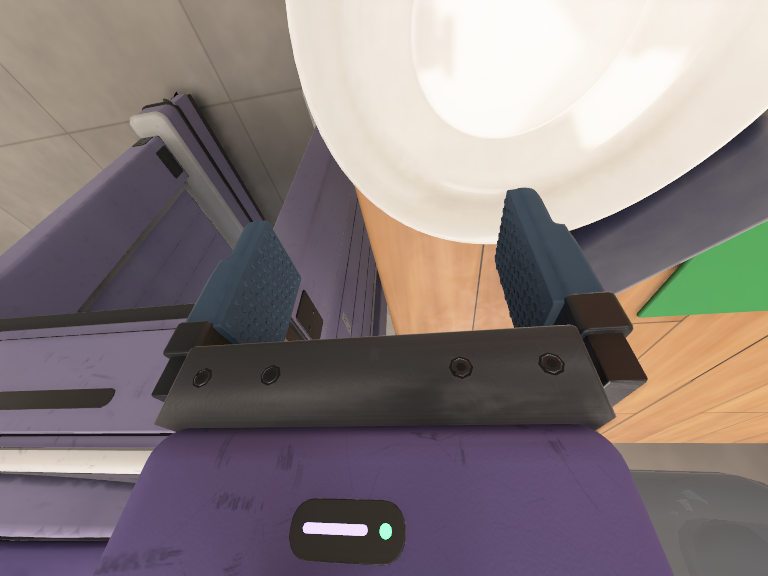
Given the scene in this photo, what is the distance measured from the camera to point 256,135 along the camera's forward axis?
0.95 m

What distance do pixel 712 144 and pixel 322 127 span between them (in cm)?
21.9

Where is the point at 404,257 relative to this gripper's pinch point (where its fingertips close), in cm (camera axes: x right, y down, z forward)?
(2.1, -1.3, 19.6)

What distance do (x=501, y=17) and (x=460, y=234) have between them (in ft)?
0.41

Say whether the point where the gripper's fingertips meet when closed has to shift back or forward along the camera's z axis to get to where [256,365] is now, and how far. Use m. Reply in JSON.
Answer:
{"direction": "back", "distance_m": 0.059}

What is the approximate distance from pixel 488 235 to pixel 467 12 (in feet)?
0.44

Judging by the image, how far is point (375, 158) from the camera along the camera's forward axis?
7.83 inches

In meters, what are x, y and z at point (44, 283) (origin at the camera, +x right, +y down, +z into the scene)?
(-0.596, -0.008, 0.514)

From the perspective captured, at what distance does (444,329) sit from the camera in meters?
0.44

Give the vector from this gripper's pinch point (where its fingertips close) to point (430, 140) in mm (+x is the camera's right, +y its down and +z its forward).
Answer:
(32, -86, 82)

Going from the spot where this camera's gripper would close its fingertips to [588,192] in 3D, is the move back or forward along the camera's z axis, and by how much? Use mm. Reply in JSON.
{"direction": "forward", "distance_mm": 78}

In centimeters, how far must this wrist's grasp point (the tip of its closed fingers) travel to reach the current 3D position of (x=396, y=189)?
9.5

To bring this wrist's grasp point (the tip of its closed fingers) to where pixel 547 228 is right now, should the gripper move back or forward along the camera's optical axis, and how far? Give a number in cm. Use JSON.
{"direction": "back", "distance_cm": 3.9}

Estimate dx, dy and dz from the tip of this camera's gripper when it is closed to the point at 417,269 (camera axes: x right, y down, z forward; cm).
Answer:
(3.7, -0.1, 21.1)

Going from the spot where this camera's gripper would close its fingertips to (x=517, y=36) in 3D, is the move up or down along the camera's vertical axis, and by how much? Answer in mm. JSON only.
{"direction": "up", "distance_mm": 126}

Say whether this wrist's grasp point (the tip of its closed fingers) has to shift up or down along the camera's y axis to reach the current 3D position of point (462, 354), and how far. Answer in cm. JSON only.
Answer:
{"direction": "down", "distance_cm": 3.5}

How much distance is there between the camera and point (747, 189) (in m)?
0.20

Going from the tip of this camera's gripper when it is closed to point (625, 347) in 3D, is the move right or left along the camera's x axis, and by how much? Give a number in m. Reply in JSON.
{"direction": "right", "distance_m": 0.053}

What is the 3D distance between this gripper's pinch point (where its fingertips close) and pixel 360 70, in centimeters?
11.8

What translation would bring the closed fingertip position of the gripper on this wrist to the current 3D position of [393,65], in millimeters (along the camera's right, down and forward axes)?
(4, -115, 49)
